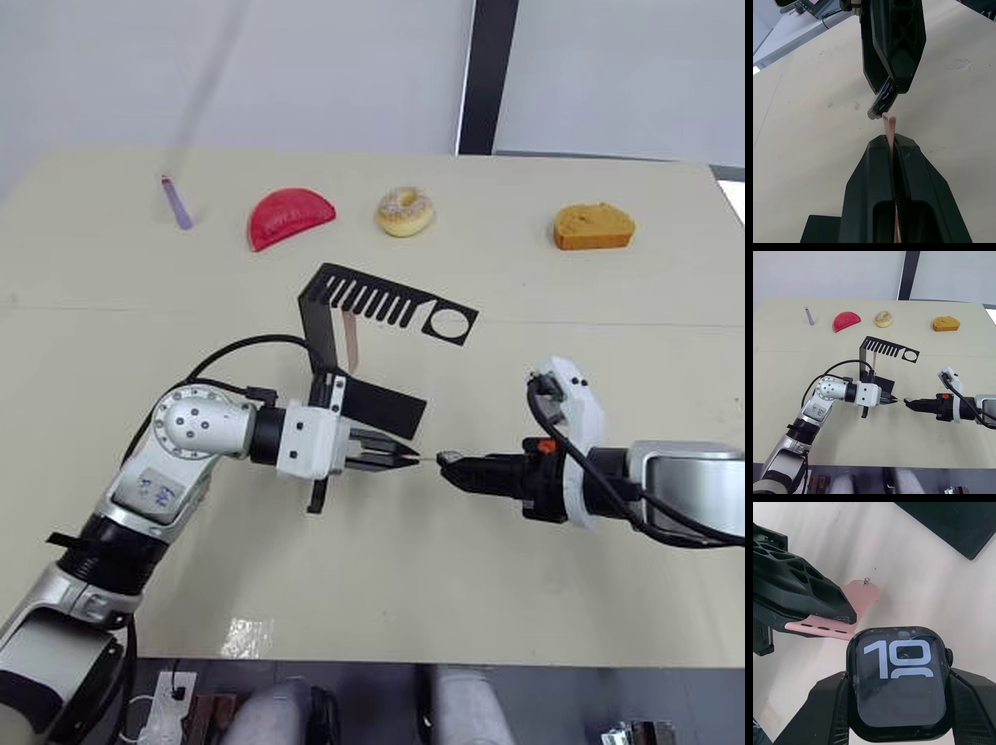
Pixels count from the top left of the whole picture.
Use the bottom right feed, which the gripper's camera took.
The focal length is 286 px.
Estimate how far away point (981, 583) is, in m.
0.17
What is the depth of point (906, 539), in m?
0.22
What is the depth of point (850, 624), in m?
0.14
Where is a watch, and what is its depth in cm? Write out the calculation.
Location: (900, 681)
Edges: (896, 626), (901, 740)
Apparent size = √((901 - 896)² + (740 - 626)²) = 114 px
True size ≈ 3.8 cm
Distance = focal length × true size / apparent size = 286 × 3.8 / 114 = 9.5 cm
